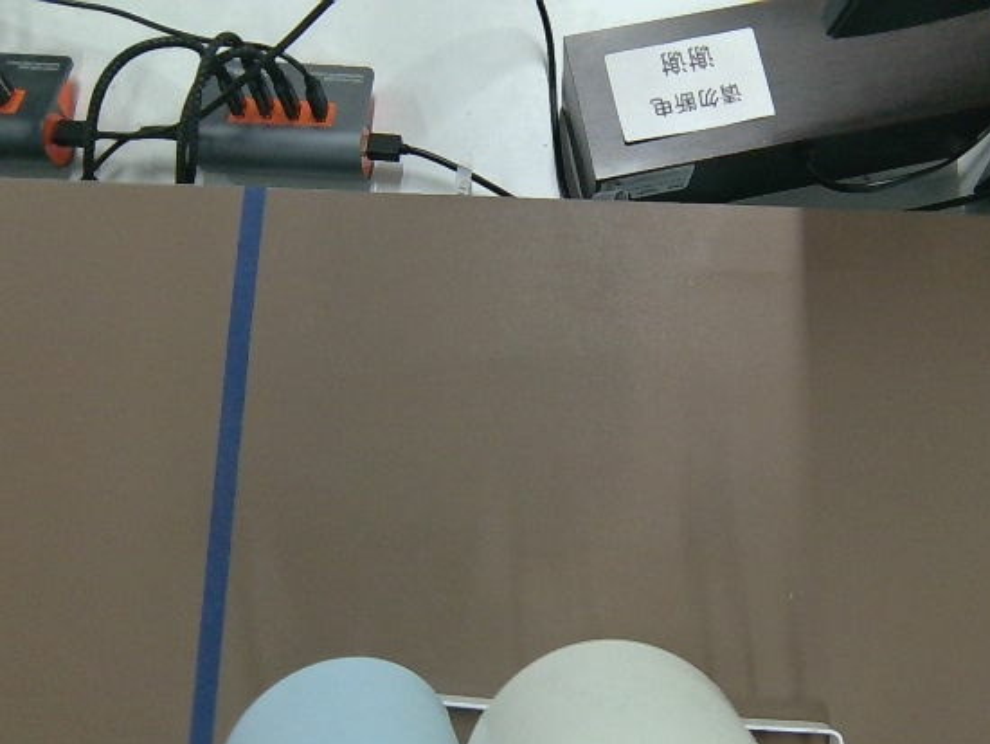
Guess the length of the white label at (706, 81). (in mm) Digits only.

80

